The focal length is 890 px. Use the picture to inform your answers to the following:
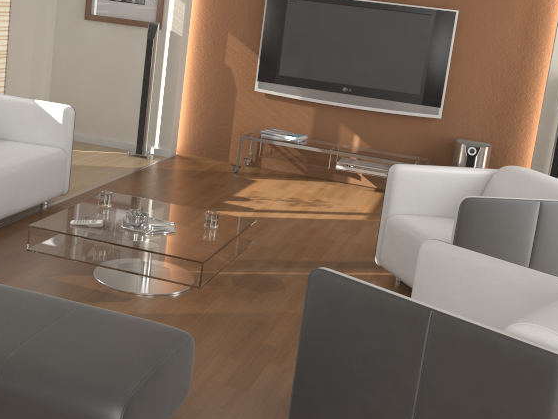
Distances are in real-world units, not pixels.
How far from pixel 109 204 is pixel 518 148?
388cm

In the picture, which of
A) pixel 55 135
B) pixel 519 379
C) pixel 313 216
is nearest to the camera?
pixel 519 379

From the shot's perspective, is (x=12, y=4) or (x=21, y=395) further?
(x=12, y=4)

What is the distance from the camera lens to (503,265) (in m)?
3.33

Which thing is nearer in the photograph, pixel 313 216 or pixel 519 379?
pixel 519 379

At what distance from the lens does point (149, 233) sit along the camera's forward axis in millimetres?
4319

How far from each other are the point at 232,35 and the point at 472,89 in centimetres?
209

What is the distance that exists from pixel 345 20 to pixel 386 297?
492 cm

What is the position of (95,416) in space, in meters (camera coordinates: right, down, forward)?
(-0.54, 0.61, 2.61)

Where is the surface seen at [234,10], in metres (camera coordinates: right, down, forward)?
(-0.39, -1.74, 7.65)

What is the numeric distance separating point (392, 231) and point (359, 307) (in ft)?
7.20

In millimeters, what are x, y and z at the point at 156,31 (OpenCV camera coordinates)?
(-1037, -1509, 7398)

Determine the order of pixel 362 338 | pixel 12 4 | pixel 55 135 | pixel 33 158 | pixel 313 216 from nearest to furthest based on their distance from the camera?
pixel 362 338 → pixel 33 158 → pixel 55 135 → pixel 313 216 → pixel 12 4

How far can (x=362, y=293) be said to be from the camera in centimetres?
286

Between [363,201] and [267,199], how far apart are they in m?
0.83

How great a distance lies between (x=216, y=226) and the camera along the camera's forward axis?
4.61 meters

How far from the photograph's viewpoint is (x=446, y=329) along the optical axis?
8.81 feet

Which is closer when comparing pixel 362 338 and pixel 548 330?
pixel 548 330

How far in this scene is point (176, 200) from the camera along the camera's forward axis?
6312 mm

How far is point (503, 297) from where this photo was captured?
131 inches

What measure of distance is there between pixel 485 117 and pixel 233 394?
14.9 ft

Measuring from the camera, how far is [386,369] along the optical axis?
2.83 metres

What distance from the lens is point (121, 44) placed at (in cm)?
771
